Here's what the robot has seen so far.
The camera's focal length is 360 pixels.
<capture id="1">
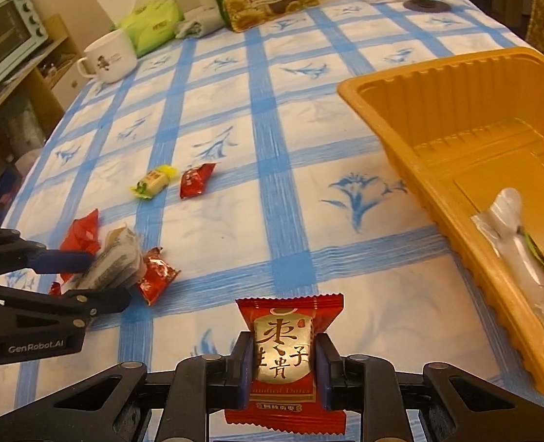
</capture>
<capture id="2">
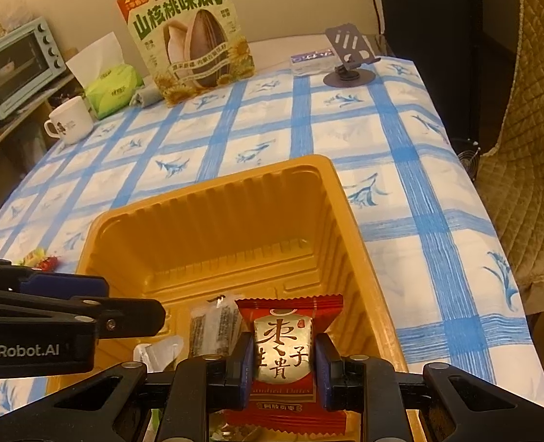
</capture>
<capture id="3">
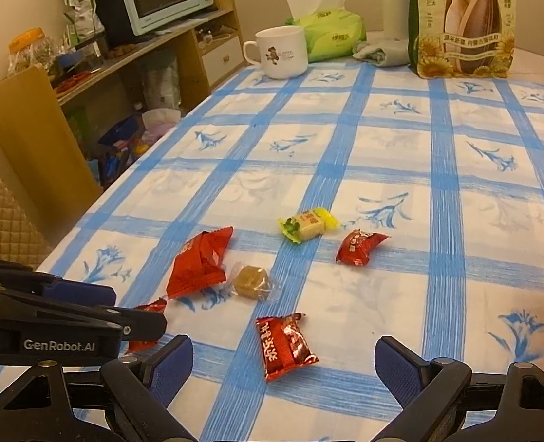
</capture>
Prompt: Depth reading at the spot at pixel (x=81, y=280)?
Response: about 31 cm

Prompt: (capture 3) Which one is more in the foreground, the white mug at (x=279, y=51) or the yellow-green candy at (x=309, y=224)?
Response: the yellow-green candy

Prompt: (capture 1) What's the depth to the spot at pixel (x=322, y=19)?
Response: about 55 cm

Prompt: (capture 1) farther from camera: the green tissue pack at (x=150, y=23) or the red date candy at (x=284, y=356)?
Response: the green tissue pack

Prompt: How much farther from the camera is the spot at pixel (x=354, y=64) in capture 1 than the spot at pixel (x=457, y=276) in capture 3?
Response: 17 cm

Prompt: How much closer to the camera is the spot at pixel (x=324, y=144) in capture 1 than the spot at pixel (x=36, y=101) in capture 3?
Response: 39 cm

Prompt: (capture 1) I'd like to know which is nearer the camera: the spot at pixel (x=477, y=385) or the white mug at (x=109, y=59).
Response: the spot at pixel (x=477, y=385)

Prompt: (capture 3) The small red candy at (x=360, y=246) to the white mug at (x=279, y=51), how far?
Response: about 43 cm

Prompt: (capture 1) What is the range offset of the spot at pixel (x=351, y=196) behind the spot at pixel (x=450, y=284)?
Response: about 6 cm

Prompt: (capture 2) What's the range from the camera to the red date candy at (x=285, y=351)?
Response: about 13 cm

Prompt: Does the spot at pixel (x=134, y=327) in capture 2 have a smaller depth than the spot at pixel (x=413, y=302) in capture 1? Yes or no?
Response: yes

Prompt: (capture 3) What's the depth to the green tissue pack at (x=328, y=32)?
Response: about 62 cm

